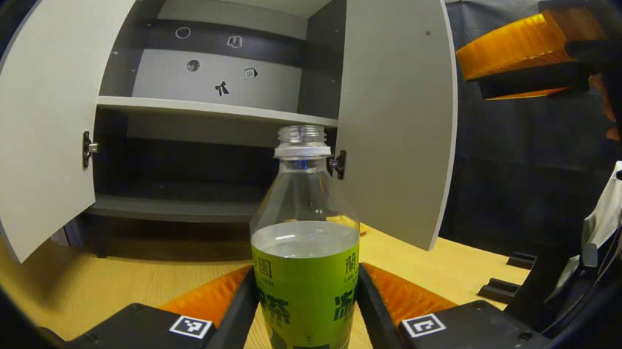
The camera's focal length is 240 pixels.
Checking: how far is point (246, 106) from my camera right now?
~63.7cm

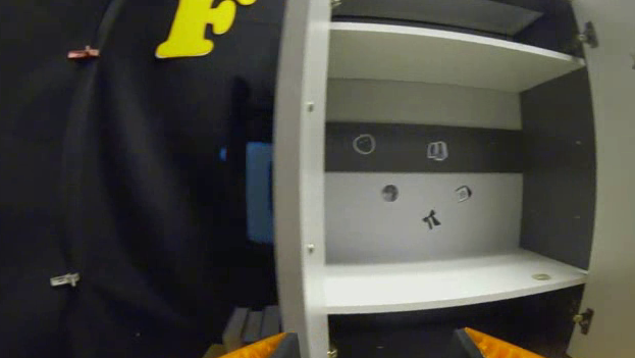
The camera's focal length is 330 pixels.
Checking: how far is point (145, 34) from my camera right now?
~82.1cm

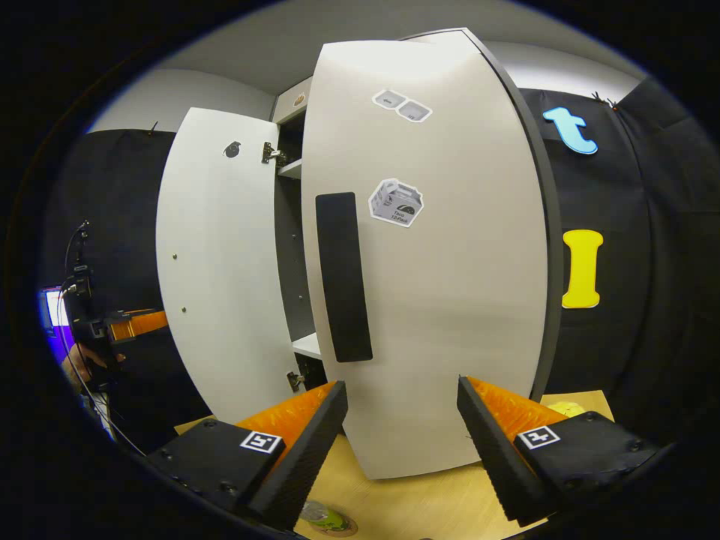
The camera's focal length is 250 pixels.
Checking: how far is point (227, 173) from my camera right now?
~38.7cm

